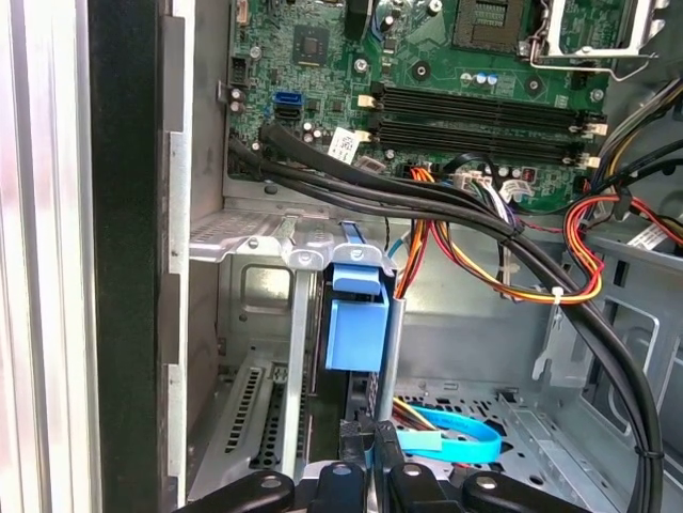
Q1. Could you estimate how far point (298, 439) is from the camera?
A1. 6.7 in

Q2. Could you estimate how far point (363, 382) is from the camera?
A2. 6.5 in

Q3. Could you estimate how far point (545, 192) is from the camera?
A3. 11.4 in

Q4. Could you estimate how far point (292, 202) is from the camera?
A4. 11.4 in

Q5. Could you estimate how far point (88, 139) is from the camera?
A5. 4.7 in

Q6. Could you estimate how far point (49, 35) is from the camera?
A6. 4.5 in

